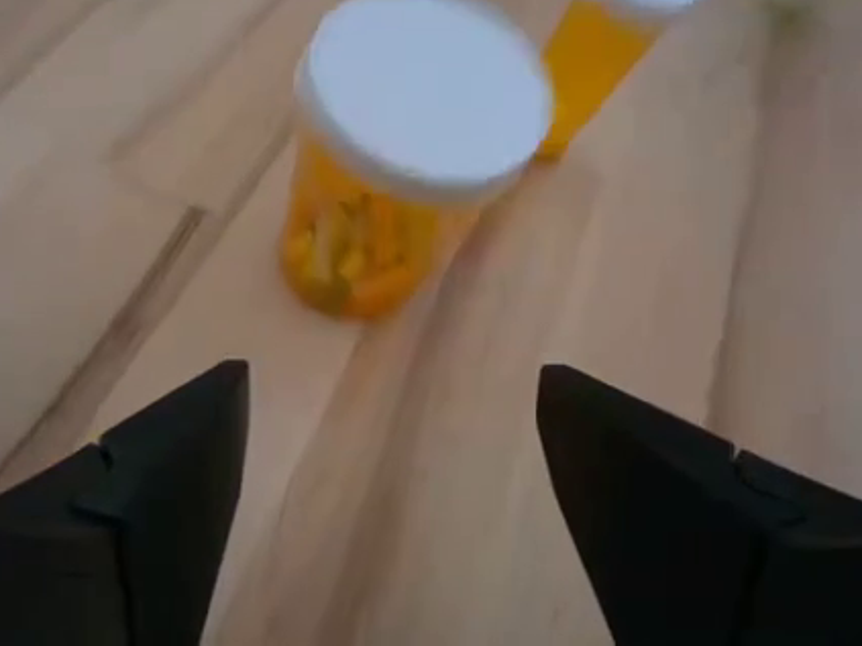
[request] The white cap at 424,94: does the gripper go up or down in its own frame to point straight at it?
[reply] up
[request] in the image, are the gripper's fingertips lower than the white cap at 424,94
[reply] yes
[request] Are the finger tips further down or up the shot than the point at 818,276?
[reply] down
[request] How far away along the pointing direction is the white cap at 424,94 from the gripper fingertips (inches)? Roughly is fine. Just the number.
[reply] 1
